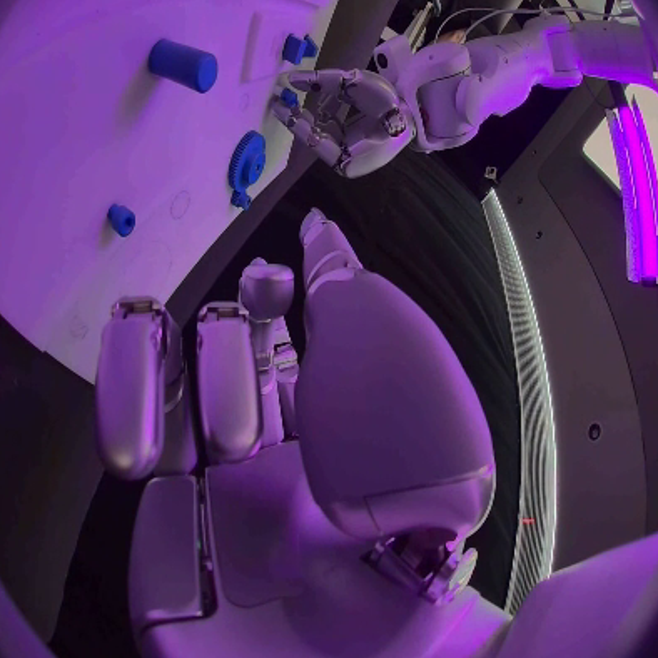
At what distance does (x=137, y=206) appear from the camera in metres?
0.11

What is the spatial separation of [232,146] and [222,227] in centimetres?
10.1

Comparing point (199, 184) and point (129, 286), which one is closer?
point (129, 286)

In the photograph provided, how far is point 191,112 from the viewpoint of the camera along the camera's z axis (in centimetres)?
11.3

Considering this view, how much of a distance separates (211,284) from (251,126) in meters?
0.21

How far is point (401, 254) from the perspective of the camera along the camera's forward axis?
43.23 inches

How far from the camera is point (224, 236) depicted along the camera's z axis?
29.6 cm

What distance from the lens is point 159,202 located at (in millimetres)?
134

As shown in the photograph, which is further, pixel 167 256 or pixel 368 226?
pixel 368 226

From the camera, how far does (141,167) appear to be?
0.326ft

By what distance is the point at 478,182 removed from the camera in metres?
2.21

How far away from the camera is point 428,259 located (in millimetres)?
1205

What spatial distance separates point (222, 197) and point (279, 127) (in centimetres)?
12.5

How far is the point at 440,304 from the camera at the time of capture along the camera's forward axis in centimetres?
112.3

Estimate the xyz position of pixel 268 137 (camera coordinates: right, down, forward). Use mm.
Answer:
(-81, -205, 251)

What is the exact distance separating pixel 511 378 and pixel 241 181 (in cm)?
178.8

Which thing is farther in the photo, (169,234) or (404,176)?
(404,176)

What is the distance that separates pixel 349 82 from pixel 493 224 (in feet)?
9.05

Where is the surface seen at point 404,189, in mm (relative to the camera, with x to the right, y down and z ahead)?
(532, -760, 1381)

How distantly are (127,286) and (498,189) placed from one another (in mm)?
3349

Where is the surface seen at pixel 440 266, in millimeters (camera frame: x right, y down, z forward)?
(674, -293, 1248)

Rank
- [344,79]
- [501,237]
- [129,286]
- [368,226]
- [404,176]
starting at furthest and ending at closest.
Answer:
[501,237]
[404,176]
[368,226]
[344,79]
[129,286]

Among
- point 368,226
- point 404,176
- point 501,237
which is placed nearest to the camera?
point 368,226
